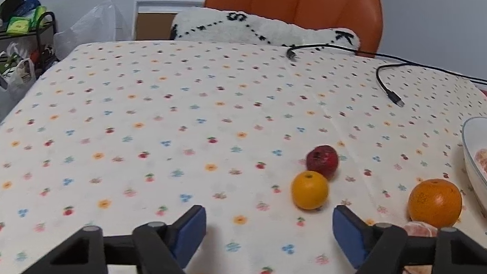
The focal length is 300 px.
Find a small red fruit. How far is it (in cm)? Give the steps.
Pixel: (321, 160)
Opposite edges: (308, 153), (337, 166)
Apparent span = sqrt((337 - 308)**2 + (166 - 153)**2) = 32 px
Actual span ~ 2.4 cm
Distance from the camera = focal length * actual span / apparent span = 300 * 2.4 / 32 = 22.5 cm
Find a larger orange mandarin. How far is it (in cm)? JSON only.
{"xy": [435, 202], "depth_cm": 17.4}
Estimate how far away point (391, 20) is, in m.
1.48
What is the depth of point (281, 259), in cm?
16.3
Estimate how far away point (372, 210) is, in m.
0.20
